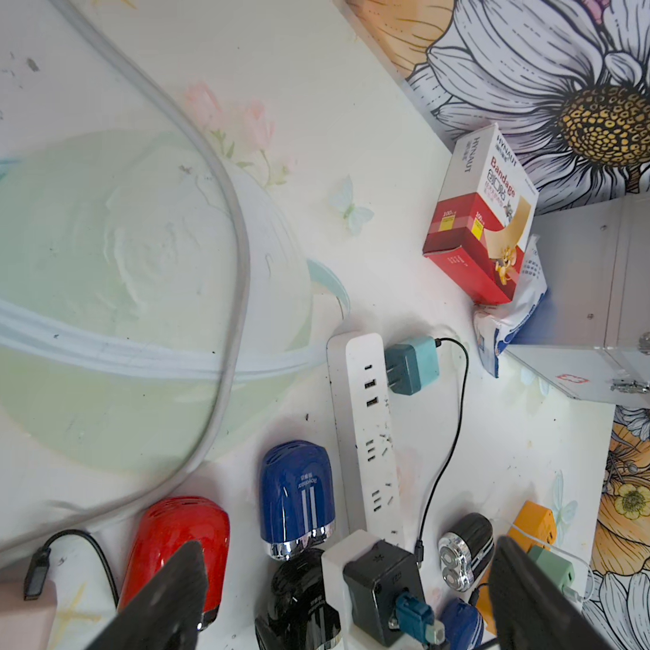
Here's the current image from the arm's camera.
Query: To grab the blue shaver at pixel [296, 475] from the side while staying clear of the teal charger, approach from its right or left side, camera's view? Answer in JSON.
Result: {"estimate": "left"}
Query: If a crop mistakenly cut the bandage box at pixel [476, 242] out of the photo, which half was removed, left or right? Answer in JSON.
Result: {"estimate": "right"}
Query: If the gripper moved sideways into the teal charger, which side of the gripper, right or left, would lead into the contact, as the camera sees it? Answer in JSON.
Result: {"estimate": "right"}
